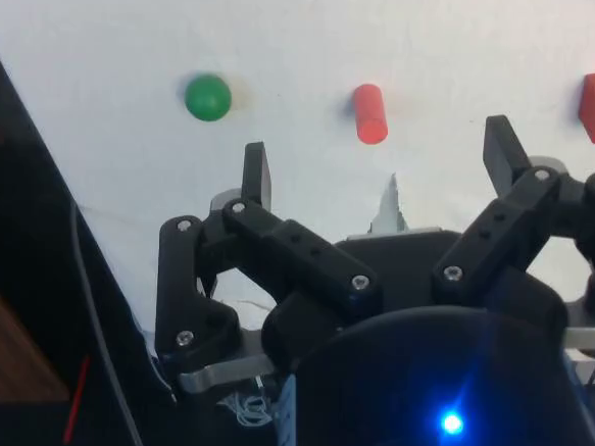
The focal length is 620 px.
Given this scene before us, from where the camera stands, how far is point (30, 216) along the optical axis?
1592 mm

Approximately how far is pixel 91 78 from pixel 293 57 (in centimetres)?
20.1

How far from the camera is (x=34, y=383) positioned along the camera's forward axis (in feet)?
3.68

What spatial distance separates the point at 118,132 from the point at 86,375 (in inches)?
26.62

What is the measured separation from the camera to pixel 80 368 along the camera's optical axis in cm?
123.1

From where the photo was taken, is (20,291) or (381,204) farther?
(20,291)

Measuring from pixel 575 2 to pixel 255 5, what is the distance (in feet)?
0.92

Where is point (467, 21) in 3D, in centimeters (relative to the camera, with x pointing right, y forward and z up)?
(15.3, 56.1, 18.0)

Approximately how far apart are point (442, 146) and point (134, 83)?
0.33m

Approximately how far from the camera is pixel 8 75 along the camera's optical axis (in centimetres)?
61.2

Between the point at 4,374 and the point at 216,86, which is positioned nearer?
the point at 216,86

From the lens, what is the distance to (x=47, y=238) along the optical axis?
1568mm

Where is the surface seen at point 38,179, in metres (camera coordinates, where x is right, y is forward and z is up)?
(-0.645, 1.559, 0.109)

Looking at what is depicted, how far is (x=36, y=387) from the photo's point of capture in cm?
113.0

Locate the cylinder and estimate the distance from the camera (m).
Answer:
(369,112), 0.578 m

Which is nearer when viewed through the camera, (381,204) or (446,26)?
(446,26)

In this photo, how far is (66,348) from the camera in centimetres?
131.7

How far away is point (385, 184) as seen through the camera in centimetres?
70.8
